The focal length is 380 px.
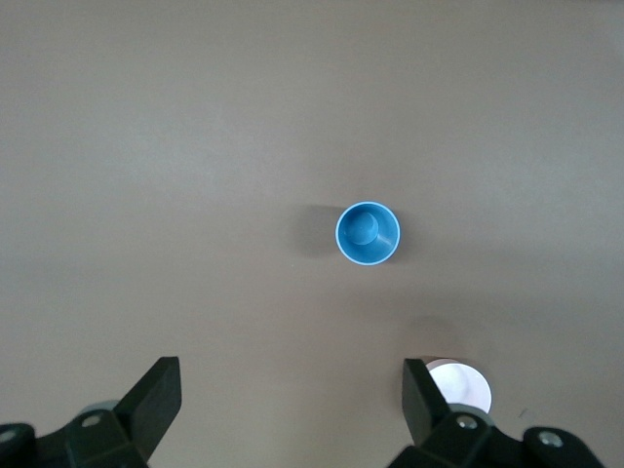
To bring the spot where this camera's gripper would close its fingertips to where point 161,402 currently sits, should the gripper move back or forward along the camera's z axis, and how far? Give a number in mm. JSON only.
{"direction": "back", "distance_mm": 32}

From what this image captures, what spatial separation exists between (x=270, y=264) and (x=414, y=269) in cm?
23.1

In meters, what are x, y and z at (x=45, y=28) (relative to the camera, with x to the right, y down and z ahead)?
(-0.414, -0.321, 0.576)

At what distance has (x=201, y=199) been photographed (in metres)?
0.598

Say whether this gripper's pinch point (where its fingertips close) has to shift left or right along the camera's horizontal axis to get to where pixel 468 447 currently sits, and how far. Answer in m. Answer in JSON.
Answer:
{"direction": "right", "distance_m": 0.049}

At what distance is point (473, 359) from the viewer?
0.618m

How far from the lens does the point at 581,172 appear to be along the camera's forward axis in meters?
0.584

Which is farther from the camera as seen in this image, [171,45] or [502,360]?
[502,360]

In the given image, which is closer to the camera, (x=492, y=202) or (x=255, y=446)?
(x=492, y=202)

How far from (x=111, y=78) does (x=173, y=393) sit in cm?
59.5

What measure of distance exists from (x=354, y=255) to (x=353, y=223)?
2.94 inches

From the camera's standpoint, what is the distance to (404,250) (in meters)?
0.602

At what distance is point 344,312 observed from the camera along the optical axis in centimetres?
61.4

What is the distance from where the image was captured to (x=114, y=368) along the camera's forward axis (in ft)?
2.067

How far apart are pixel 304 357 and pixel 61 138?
0.522m

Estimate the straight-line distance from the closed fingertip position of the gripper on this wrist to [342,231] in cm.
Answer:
40.7

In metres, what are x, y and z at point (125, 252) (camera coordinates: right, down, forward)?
(-0.307, 0.022, 0.609)

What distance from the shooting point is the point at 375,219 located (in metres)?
0.575

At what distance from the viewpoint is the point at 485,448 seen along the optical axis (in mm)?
96

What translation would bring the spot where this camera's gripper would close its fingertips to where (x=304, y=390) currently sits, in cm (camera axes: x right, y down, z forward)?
(-0.7, 19.2, 46.4)

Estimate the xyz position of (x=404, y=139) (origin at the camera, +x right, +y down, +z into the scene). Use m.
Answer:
(0.138, -0.152, 0.584)

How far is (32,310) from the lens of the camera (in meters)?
0.622

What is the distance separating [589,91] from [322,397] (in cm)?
63.9

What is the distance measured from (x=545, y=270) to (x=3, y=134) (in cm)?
88.9
